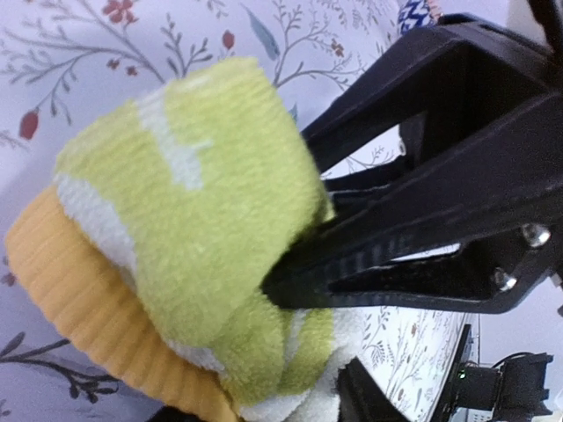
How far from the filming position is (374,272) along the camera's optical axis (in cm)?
7.5

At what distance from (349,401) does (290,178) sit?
0.058 meters

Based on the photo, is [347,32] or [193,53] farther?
[347,32]

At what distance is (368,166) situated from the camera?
18.1 centimetres

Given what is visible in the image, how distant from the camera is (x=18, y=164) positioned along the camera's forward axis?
5.8 centimetres

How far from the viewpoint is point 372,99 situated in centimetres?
7.3

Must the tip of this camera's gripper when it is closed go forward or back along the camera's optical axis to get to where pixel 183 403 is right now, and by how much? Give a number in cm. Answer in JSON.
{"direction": "back", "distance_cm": 3.6}

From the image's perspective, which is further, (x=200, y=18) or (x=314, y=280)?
(x=200, y=18)

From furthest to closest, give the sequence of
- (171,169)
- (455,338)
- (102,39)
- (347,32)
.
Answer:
(455,338) > (347,32) > (102,39) > (171,169)

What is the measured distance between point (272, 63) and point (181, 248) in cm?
10.6

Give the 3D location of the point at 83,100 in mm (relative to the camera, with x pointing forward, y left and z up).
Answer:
(71, 57, 31)

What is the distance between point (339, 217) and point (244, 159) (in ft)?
0.076

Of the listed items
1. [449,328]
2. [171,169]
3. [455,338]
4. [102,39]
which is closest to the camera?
[171,169]

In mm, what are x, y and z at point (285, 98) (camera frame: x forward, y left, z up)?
(133, -3, 50)

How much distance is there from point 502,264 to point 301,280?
5.5 centimetres

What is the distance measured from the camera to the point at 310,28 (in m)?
0.155

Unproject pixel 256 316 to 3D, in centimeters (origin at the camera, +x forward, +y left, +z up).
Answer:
(6.7, 0.5, -2.6)

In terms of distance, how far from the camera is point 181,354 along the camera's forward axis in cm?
6.2

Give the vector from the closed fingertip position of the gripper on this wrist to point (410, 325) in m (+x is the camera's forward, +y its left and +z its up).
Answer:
(0.121, -0.106, -0.045)

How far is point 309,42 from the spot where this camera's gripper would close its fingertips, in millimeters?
157

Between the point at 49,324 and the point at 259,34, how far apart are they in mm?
139

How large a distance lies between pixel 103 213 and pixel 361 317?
0.498ft

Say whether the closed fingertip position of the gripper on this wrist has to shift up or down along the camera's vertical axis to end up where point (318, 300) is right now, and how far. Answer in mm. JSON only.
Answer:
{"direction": "up", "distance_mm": 29}

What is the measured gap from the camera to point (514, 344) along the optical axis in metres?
0.466

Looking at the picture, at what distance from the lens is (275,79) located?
0.129 meters

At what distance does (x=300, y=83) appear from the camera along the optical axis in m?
0.142
